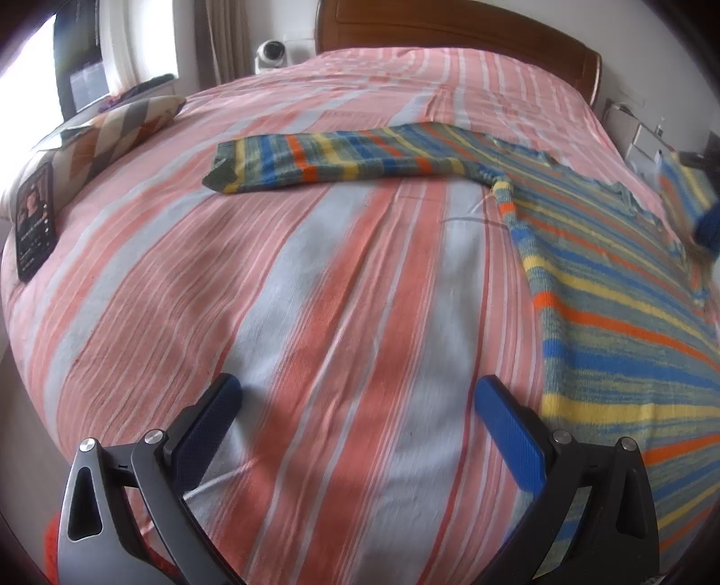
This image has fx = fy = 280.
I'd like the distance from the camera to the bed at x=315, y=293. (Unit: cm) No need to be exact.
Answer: Depth: 12 centimeters.
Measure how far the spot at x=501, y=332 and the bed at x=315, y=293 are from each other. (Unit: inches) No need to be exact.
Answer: approx 3 inches
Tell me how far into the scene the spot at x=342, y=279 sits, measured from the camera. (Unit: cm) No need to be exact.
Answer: 13 centimeters, roughly.
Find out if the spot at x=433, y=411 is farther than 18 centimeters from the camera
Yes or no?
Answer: no
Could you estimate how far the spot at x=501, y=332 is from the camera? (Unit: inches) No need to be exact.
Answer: That's 4 inches.
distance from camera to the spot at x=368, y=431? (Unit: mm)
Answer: 89 millimeters.
